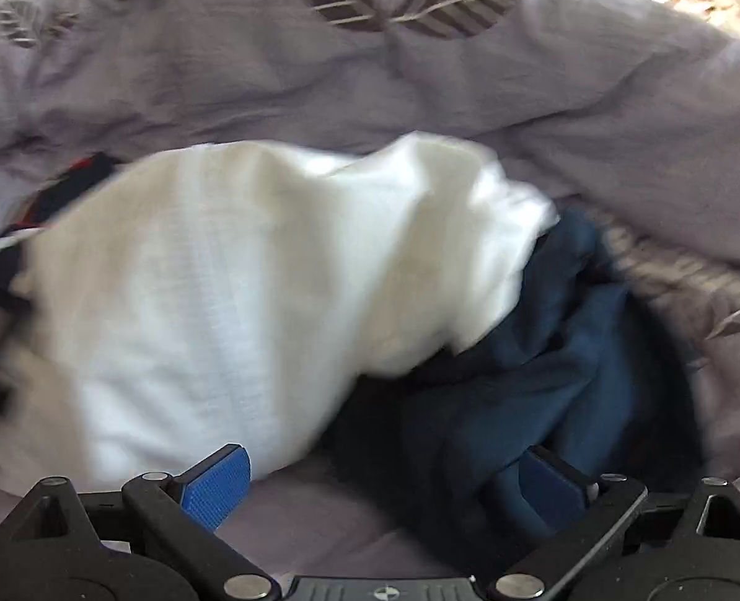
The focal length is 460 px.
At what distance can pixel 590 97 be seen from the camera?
0.970 ft

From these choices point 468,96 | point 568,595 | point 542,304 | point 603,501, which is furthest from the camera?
point 468,96

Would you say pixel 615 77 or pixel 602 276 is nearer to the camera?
pixel 602 276

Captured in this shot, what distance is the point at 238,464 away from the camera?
111 mm

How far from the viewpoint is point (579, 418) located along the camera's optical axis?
0.569 ft

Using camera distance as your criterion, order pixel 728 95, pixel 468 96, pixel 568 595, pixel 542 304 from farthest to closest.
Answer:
1. pixel 468 96
2. pixel 728 95
3. pixel 542 304
4. pixel 568 595

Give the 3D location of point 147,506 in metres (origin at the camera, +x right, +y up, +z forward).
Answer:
(-0.041, -0.037, 0.072)

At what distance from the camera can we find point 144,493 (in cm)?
7.7

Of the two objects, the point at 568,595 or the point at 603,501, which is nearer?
the point at 568,595

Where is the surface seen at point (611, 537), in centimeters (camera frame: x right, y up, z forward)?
(4.0, -3.9, 6.2)

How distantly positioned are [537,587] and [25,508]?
0.296 feet

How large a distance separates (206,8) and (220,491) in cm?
44.9

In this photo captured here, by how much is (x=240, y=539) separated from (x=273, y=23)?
1.307 ft

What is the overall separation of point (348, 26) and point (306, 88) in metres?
0.069

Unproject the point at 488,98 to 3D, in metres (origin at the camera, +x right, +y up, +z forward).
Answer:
(0.092, 0.161, 0.334)

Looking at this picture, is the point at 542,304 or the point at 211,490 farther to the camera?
the point at 542,304

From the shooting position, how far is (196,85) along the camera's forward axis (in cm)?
41.3

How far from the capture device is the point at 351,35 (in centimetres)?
34.1

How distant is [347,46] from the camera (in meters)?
0.345

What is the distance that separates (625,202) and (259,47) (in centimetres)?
34.1

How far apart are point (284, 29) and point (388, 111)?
122 millimetres

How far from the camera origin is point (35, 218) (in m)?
0.386

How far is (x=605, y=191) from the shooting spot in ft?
1.093
